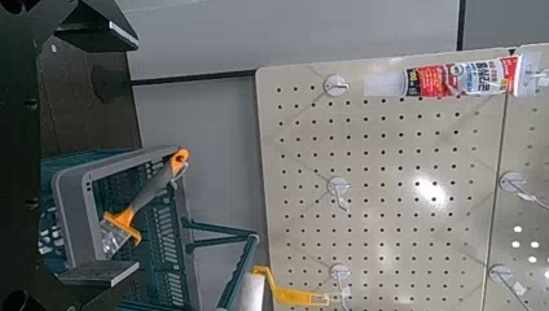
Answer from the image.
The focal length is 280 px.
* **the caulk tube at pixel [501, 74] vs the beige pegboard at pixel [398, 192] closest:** the caulk tube
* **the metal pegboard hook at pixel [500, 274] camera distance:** 49.7 cm
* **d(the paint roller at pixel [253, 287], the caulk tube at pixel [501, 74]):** 47.4 cm
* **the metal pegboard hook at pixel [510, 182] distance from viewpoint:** 46.0 cm
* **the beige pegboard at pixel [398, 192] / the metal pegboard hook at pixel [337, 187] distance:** 10.6 cm
